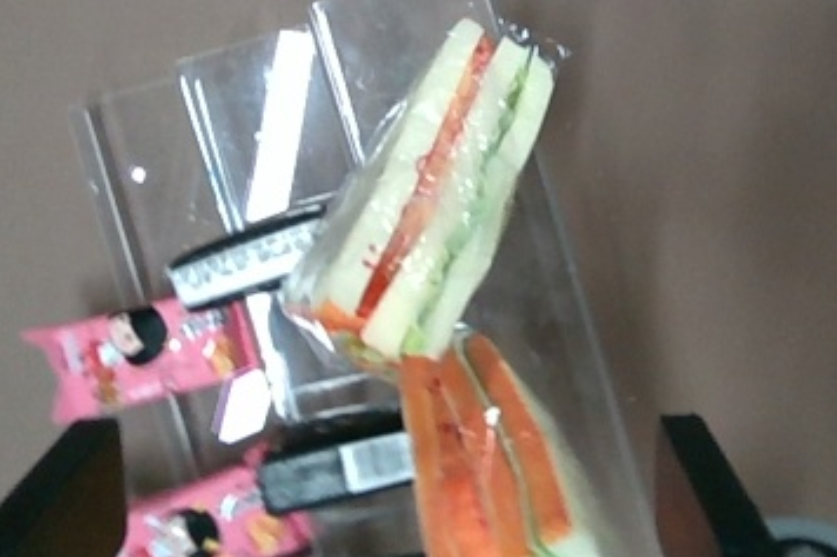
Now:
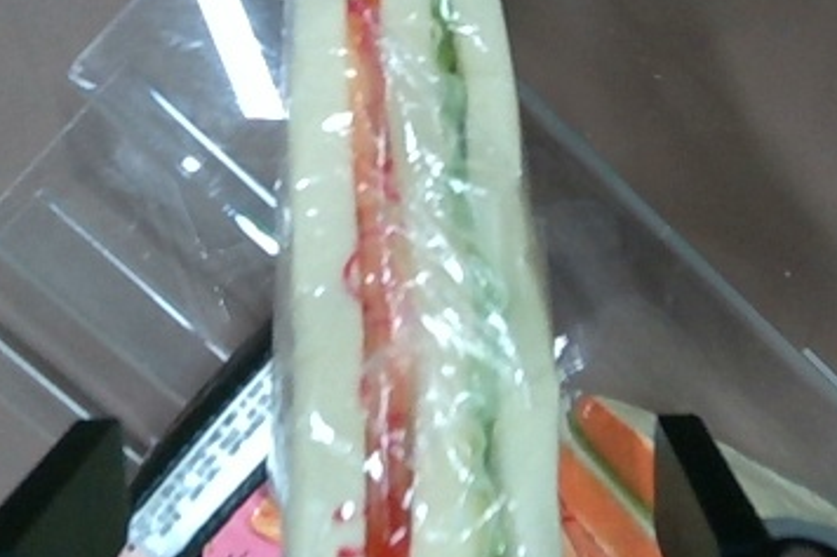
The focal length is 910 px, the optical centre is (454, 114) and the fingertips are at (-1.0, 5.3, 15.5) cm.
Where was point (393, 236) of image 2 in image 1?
[448, 160]
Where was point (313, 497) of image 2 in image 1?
[363, 233]
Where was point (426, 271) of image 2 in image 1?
[456, 181]
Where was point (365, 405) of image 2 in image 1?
[401, 216]
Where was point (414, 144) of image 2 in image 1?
[477, 126]
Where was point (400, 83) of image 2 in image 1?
[484, 96]
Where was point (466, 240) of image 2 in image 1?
[481, 181]
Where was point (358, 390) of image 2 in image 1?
[401, 209]
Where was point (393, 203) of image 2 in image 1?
[455, 146]
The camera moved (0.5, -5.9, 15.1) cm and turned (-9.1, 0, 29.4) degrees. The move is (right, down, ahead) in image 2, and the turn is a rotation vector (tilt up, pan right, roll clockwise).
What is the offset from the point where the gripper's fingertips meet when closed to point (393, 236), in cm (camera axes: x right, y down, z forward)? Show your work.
In image 1: (448, 160)
Lens distortion: small
With the camera's turn undone = (448, 160) rotated by (9.1, 0, -29.4) degrees = (435, 18)
Disparity in y = 18 − 236 = -218 px
Pixels from centre = 18 − 114 = -96 px
Depth = (focal length × move down − pixels from centre × move ahead) ÷ disparity = (910 × (-5.9) − (-96) × 15.1) ÷ (-218) = (-5369 − (-1449.6)) ÷ (-218) = -3919.4 ÷ (-218) = 18.0 cm
Right of the camera = (x − centre x) × depth ÷ focal length = (393 − 454) × 18.0 ÷ 910 = -1.2 cm
Down from the camera = (y − centre y) × depth ÷ focal length = (236 − 114) × 18.0 ÷ 910 = 2.4 cm
Offset = (right, down, depth) − fingertips = (-1.2, 2.4, 18.0) − (-1.0, 5.3, 15.5) = (-0.2, -2.9, 2.5) cm
Is that point where the fingertips would close? no
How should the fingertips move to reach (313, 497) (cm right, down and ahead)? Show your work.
In image 1: (363, 233)
Lens distortion: small
With the camera's turn undone = (363, 233) rotated by (9.1, 0, -29.4) degrees = (397, 123)
Disparity in y = 123 − 497 = -374 px
Pixels from centre = 123 − 114 = 9 px
Depth = (focal length × move down − pixels from centre × move ahead) ÷ disparity = (910 × (-5.9) − 9 × 15.1) ÷ (-374) = (-5369 − 135.9) ÷ (-374) = -5504.9 ÷ (-374) = 14.7 cm
Right of the camera = (x − centre x) × depth ÷ focal length = (313 − 454) × 14.7 ÷ 910 = -2.3 cm
Down from the camera = (y − centre y) × depth ÷ focal length = (497 − 114) × 14.7 ÷ 910 = 6.2 cm
Offset = (right, down, depth) − fingertips = (-2.3, 6.2, 14.7) − (-1.0, 5.3, 15.5) = (-1.3, 0.9, -0.8) cm
Is that point where the fingertips would close? yes
